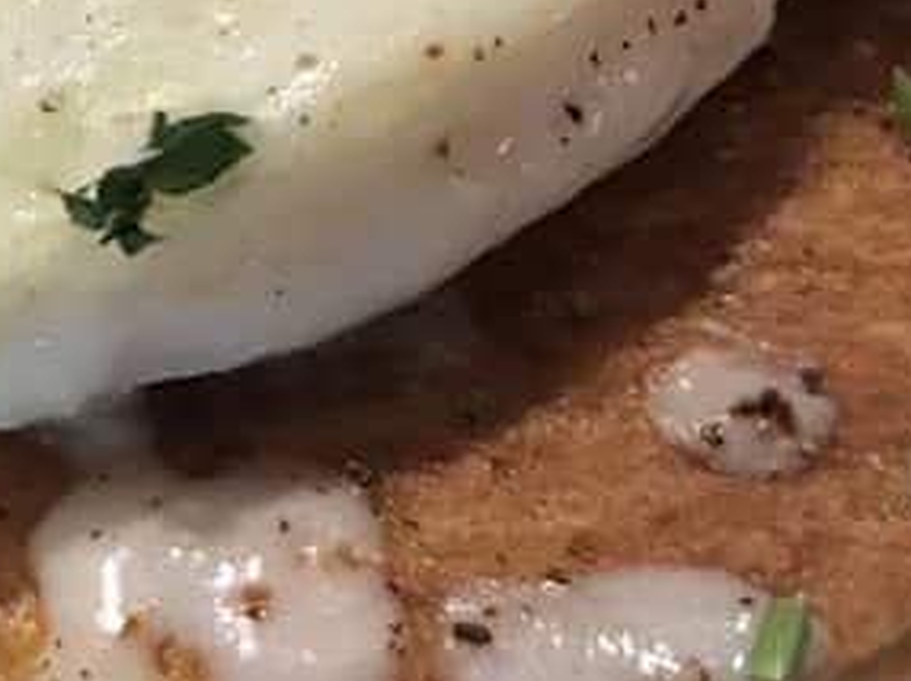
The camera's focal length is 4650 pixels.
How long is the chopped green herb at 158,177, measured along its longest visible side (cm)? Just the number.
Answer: 1.1
